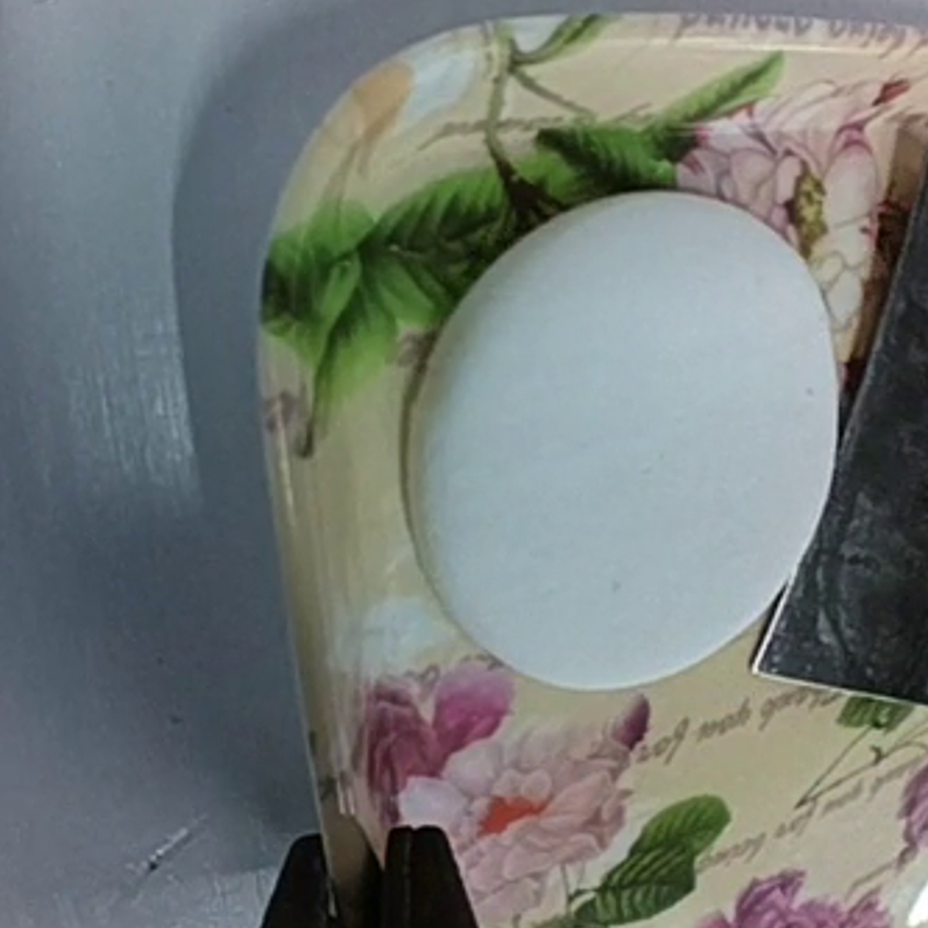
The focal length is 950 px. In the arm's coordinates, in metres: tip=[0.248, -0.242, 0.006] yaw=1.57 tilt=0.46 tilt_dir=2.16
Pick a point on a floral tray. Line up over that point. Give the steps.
Floral tray: pixel (480, 812)
Going straight down, the gripper lands at: (376, 871)
Error right in the image ≈ 0.014 m
Error up in the image ≈ 0.002 m
Image right, in the arm's axes = (cos(yaw), sin(yaw)) = (cos(1.57), sin(1.57)) = (0.001, 1.000)
Image up, in the arm's axes = (-sin(yaw), cos(yaw)) = (-1.000, 0.001)
Move = error right × image right + error up × image up = 0.014 × (0.001, 1.000) + 0.002 × (-1.000, 0.001) = (-0.002, 0.014) m
Goal = tip + move = (0.248, -0.242) + (-0.002, 0.014) = (0.246, -0.228) m
Length of the move = √((-0.002)² + 0.014²) = 0.014 m
Lined up already (within 0.02 m)? 0.014 < 0.02, so yes
